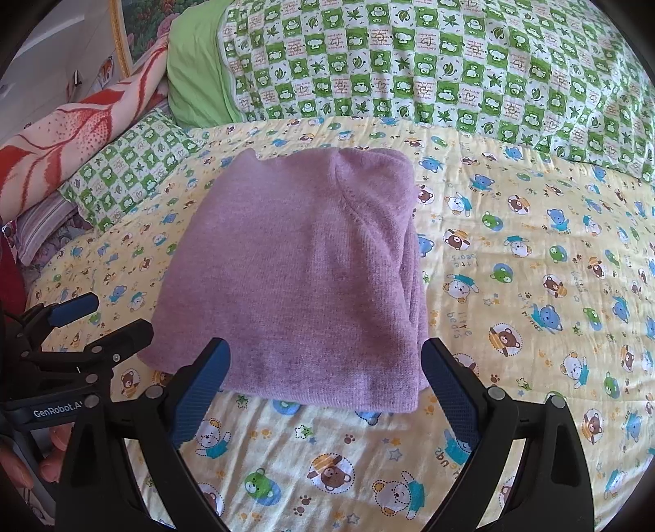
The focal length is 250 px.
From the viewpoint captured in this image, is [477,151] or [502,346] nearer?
[502,346]

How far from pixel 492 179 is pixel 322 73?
34.8cm

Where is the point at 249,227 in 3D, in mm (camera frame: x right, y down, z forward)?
(-63, -36, 204)

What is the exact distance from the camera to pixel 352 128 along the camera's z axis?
384 mm

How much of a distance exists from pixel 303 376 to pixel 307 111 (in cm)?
49.3

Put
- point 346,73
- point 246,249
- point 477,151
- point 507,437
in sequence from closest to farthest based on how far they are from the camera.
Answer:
point 507,437 < point 246,249 < point 477,151 < point 346,73

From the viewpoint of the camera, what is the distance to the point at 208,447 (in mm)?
138

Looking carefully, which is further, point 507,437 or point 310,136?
point 310,136

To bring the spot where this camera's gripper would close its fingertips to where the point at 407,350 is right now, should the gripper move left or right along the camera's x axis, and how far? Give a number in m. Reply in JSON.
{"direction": "right", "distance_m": 0.044}

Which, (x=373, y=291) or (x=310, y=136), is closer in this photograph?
(x=373, y=291)

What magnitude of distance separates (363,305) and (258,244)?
95mm

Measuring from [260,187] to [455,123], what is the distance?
13.89 inches

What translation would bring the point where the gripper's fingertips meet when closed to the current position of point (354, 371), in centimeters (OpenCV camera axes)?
(1.5, 1.9, 0.1)

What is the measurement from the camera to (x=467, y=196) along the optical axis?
0.883 ft

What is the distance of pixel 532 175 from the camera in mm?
257

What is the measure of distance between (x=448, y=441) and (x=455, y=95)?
461mm

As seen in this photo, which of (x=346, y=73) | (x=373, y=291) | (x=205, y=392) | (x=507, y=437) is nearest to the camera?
(x=507, y=437)

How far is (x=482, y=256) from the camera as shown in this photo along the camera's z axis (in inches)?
8.85

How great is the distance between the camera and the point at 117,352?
94 millimetres

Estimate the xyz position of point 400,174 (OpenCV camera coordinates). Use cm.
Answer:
(6.7, -8.6, 20.7)

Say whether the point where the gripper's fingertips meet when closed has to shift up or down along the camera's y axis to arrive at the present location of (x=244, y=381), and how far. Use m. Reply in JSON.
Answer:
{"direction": "down", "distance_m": 0.036}

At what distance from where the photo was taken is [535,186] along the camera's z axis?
24.2cm

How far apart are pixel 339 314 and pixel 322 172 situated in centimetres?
15.1

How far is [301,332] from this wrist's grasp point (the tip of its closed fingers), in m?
0.024

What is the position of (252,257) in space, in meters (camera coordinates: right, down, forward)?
(-0.054, -0.010, 0.185)

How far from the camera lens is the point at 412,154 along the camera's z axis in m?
0.318

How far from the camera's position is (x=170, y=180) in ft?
1.462
